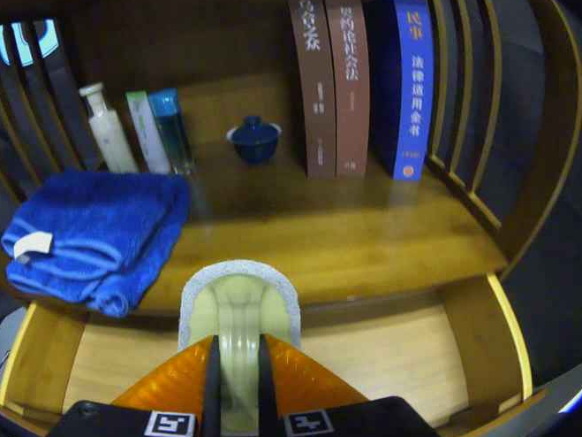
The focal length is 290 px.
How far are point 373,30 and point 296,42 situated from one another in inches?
4.52

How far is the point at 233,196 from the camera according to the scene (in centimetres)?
34.1

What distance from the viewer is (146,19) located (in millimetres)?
298

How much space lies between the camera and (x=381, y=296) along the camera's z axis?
225 mm

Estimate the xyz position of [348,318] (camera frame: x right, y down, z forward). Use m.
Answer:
(0.074, 0.138, 0.328)

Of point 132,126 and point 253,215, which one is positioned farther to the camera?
point 132,126

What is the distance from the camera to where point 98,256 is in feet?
0.67

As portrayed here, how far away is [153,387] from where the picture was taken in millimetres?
79

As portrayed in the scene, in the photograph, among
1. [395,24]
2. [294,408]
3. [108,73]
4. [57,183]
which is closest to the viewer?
[294,408]

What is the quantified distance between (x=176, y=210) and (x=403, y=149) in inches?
10.77

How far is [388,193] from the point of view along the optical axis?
332 millimetres

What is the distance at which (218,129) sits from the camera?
45.8 cm

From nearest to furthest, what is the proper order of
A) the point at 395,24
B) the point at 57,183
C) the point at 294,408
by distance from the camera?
1. the point at 294,408
2. the point at 395,24
3. the point at 57,183

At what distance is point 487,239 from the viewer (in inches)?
10.19

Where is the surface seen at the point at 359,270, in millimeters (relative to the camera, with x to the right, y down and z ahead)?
(61, 51, 245)

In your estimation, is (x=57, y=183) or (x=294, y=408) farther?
(x=57, y=183)

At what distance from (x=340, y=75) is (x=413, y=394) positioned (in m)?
0.40

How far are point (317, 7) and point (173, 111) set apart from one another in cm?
22.7

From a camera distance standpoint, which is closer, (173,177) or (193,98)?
(173,177)

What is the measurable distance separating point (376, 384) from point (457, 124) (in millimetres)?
342

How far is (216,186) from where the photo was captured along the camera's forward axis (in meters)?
0.36

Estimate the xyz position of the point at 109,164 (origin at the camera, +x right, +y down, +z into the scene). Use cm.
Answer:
(-26.2, -9.2, 35.8)

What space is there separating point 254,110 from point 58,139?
315mm
